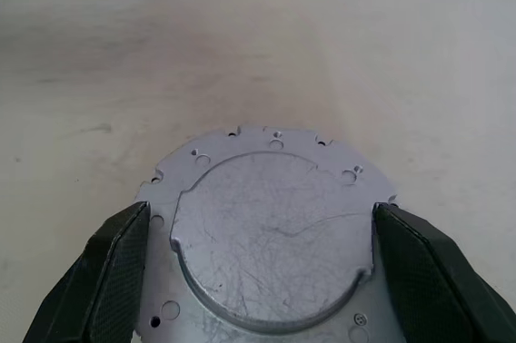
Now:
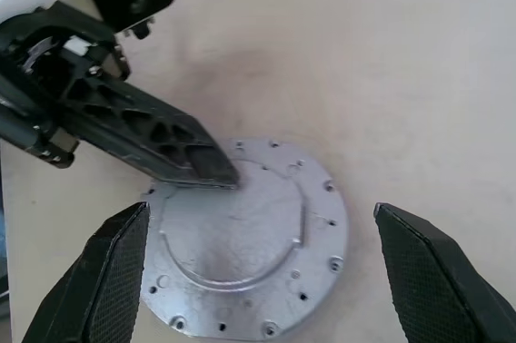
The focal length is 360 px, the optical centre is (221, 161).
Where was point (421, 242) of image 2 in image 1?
on the gripper
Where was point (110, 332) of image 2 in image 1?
on the gripper
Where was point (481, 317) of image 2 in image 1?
on the gripper
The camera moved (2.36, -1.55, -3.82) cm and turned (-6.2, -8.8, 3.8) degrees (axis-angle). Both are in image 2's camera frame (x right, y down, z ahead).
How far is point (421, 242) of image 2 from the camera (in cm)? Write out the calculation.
In image 1: it moves with the camera, so can't triangulate
Depth ≈ 7.8 cm
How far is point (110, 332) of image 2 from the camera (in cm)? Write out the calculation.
In image 1: it moves with the camera, so can't triangulate
Depth ≈ 6.5 cm
